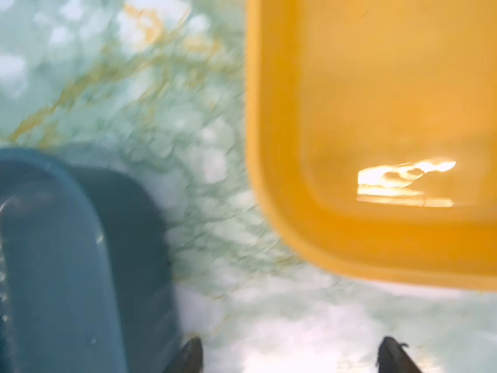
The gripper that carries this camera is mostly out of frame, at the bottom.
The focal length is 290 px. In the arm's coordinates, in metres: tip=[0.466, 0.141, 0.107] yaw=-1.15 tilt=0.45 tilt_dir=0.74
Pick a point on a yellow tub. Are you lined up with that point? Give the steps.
Yellow tub: pixel (465, 109)
Going straight down, the gripper lands at: (306, 267)
Error right in the picture ≈ 0.088 m
Error up in the picture ≈ 0.087 m
Picture right, in the arm's axes = (cos(yaw), sin(yaw)) = (cos(-1.15), sin(-1.15)) = (0.408, -0.913)
Picture up, in the arm's axes = (-sin(yaw), cos(yaw)) = (0.913, 0.408)
Move = error right × picture right + error up × picture up = 0.088 × (0.408, -0.913) + 0.087 × (0.913, 0.408) = (0.115, -0.045) m
New position = tip + move = (0.466, 0.141) + (0.115, -0.045) = (0.581, 0.096) m
Length of the move = √(0.115² + (-0.045)²) = 0.123 m
Lined up (within 0.02 m)? 0.123 ≥ 0.02, so no
